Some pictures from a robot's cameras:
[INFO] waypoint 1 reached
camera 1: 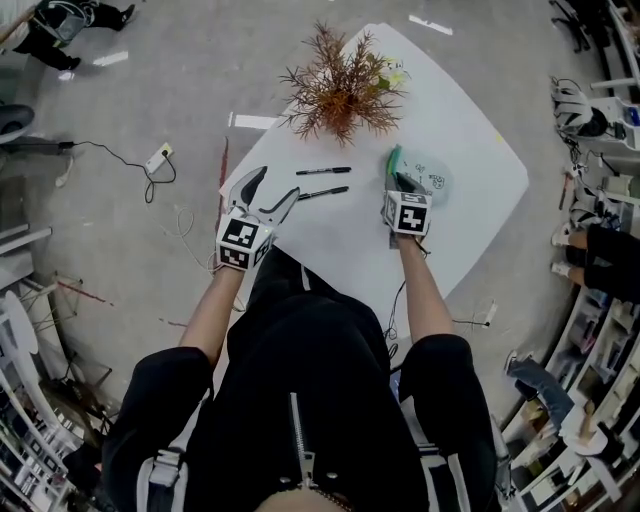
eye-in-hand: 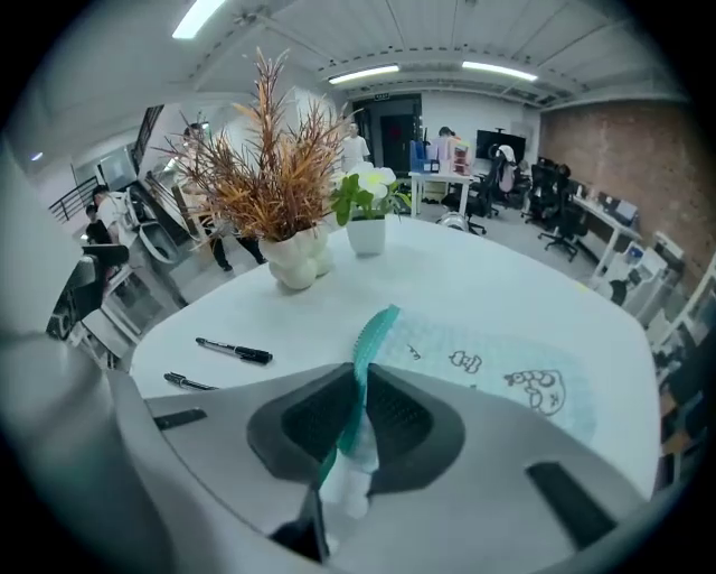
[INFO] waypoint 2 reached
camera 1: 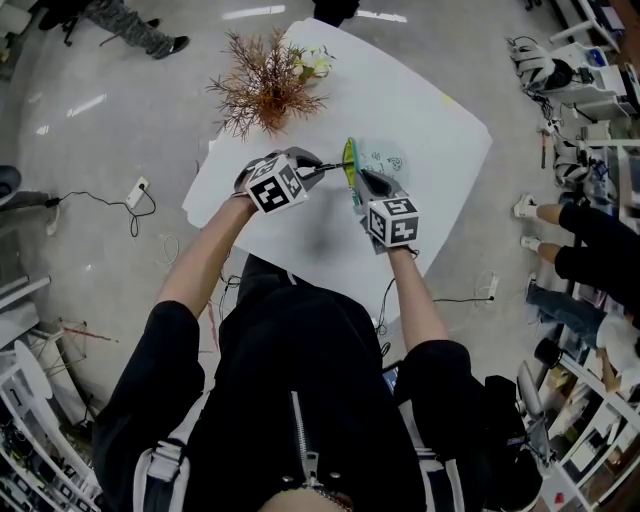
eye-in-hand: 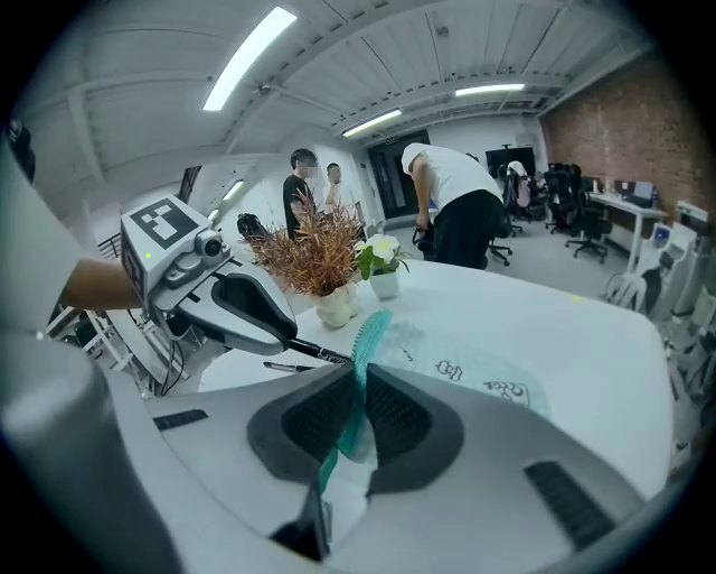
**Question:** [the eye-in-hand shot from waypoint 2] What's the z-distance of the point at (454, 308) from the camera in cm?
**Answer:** 30.0

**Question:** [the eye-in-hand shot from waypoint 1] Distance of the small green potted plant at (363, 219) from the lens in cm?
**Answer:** 25.3

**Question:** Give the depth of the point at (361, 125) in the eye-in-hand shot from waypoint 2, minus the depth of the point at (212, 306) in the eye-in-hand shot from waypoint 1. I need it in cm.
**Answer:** 222.1

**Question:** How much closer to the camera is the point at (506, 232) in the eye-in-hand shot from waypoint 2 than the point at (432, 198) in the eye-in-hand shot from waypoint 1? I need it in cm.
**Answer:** 159.3

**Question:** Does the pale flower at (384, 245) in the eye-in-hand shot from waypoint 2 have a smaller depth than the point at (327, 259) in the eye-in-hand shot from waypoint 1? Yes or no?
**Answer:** No

